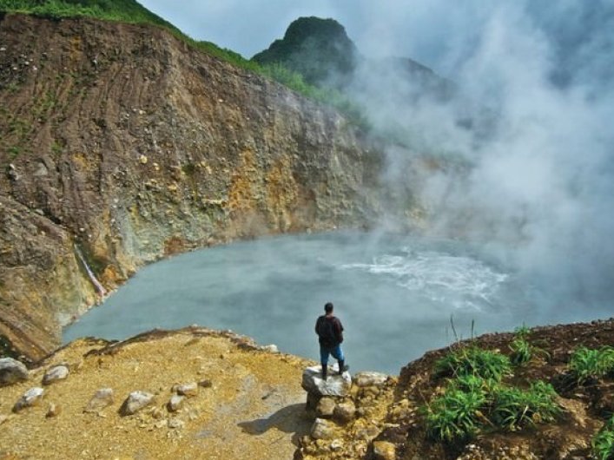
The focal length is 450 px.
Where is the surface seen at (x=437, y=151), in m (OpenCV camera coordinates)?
(11.93, -7.19, 40.89)

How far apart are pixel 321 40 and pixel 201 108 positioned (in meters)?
51.2

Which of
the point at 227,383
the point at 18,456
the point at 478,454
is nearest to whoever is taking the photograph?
the point at 478,454

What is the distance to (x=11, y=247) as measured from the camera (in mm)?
16233

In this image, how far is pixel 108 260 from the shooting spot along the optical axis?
66.8 ft

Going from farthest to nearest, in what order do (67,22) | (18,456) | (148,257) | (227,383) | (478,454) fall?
(67,22), (148,257), (227,383), (18,456), (478,454)

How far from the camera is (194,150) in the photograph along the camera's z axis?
28582 millimetres

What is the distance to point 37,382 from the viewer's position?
32.8 feet

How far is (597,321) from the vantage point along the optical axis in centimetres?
839

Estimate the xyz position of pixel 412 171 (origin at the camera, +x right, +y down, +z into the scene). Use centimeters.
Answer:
(907, -505, 3863)

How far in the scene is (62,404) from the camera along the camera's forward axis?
29.3 feet

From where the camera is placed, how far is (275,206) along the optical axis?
105 ft

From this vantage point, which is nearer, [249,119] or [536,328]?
[536,328]

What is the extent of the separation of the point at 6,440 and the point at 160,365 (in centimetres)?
317

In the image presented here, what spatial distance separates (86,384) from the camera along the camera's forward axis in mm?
9697

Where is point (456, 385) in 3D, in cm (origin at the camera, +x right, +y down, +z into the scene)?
(210, 218, 625)

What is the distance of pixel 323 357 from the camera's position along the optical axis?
7.94 m

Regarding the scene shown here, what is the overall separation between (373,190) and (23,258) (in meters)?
26.1

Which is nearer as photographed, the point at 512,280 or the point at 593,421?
the point at 593,421

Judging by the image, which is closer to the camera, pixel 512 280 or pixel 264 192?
pixel 512 280

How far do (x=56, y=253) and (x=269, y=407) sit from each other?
40.5 feet

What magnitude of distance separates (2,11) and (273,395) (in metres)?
32.0

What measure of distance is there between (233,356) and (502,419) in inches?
276
